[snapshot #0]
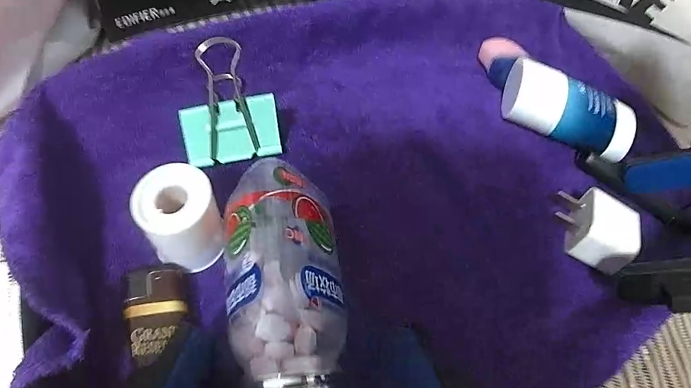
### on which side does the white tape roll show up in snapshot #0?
left

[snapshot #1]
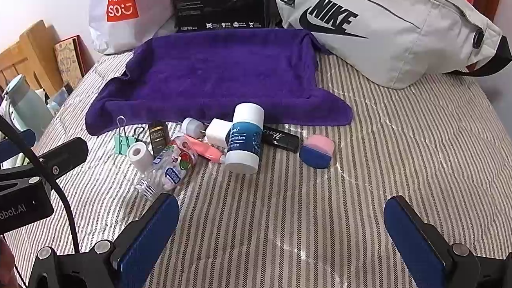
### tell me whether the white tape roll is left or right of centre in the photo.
left

